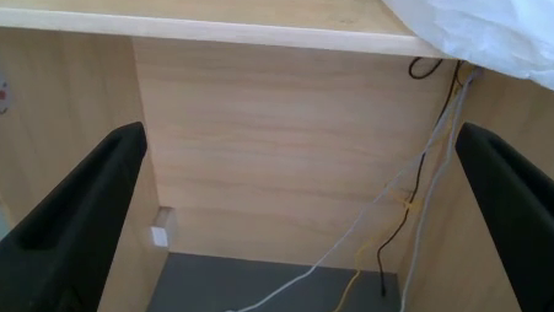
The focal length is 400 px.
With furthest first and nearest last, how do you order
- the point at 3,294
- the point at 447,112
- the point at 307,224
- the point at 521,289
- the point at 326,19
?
the point at 307,224 > the point at 447,112 > the point at 326,19 > the point at 521,289 > the point at 3,294

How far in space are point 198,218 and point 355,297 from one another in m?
0.513

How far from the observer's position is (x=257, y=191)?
1087 millimetres

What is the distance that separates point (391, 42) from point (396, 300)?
991 mm

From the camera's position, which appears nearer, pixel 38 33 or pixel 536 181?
pixel 536 181

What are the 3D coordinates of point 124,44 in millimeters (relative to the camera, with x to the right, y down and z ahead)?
(-326, -236, 843)

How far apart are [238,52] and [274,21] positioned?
507mm

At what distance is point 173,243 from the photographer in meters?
1.238

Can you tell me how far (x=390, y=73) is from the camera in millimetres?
855

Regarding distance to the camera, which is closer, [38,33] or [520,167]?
[520,167]

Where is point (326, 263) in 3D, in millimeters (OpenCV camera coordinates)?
(148, 330, 1224)

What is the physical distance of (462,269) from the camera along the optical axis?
0.812 meters

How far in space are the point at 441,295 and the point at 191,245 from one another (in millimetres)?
726

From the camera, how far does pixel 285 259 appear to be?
4.075 feet

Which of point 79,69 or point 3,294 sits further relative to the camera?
point 79,69

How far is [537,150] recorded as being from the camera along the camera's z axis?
59.6cm

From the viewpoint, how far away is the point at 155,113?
97.1 cm

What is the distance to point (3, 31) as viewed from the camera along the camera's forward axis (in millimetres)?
534

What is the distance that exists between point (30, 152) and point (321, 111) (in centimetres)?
58.6

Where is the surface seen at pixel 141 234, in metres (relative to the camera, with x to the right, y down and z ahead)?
(-0.357, 0.207, 1.048)

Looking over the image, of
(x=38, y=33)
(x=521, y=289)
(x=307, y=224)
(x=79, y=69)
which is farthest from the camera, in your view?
(x=307, y=224)

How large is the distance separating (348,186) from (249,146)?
277 millimetres

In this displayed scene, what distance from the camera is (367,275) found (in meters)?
1.211
